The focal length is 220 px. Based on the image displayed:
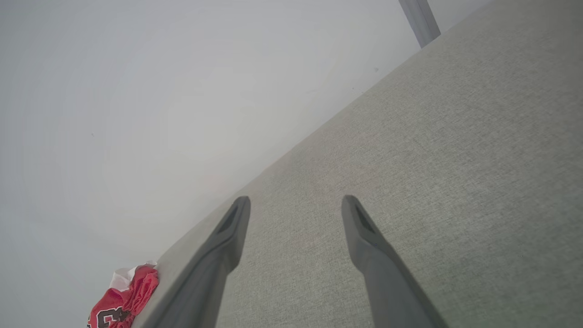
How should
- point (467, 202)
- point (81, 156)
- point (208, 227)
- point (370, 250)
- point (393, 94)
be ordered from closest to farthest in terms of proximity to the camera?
point (370, 250) < point (467, 202) < point (393, 94) < point (208, 227) < point (81, 156)

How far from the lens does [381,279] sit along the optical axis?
7.1 centimetres

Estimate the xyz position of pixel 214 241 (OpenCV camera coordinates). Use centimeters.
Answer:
(-2.7, 2.8, 7.9)

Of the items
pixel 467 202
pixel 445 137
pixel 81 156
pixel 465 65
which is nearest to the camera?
pixel 467 202

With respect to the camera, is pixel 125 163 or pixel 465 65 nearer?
pixel 465 65

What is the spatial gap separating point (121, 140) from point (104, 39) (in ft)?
0.844

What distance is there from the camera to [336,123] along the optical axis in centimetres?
38.0

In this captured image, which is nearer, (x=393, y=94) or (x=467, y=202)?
(x=467, y=202)

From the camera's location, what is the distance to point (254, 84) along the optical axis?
548 mm

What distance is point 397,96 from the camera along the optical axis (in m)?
0.309

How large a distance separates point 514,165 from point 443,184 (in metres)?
0.048

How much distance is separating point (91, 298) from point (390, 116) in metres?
1.247

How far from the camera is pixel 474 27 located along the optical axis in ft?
0.994

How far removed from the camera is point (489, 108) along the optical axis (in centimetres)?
19.8

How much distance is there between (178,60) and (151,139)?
23.5 cm

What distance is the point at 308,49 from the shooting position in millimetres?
513

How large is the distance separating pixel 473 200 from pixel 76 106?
2.643 feet

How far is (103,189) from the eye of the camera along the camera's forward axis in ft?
2.291

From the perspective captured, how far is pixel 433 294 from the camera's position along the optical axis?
5.78 inches

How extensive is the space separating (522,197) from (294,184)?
0.807ft

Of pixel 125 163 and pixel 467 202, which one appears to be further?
pixel 125 163

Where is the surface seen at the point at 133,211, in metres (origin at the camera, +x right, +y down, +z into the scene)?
(-0.535, 0.166, 0.754)

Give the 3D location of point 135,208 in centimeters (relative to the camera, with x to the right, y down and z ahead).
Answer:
(-52.2, 15.4, 74.8)
